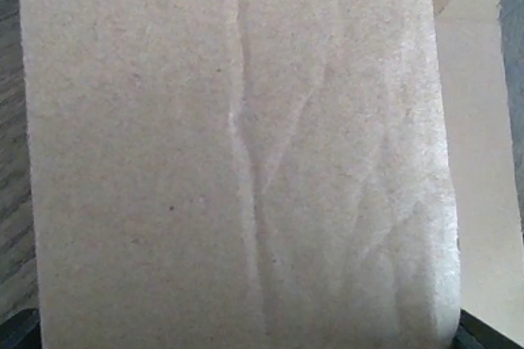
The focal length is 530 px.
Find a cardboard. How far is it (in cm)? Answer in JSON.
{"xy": [246, 207], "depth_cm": 7.4}
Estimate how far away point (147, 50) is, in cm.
7.3
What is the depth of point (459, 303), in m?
0.077
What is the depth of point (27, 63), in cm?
7.2
